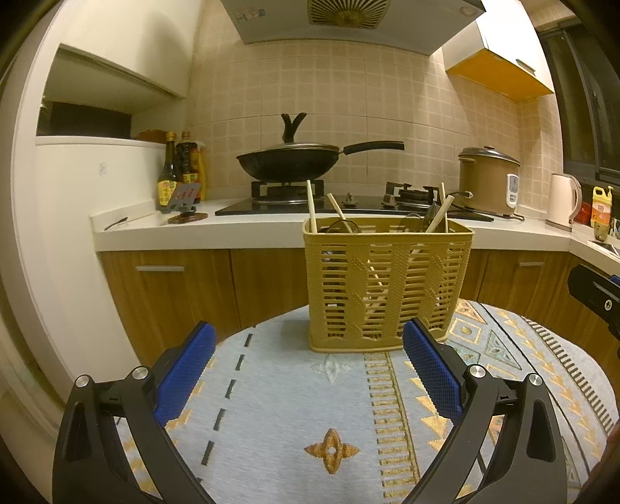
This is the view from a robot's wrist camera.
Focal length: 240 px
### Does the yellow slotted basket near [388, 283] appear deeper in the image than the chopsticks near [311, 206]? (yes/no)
No.

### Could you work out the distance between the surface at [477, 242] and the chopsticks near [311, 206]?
About 39.9 centimetres.

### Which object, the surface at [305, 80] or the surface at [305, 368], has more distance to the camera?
The surface at [305, 80].

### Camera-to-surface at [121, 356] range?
About 49.0 centimetres.

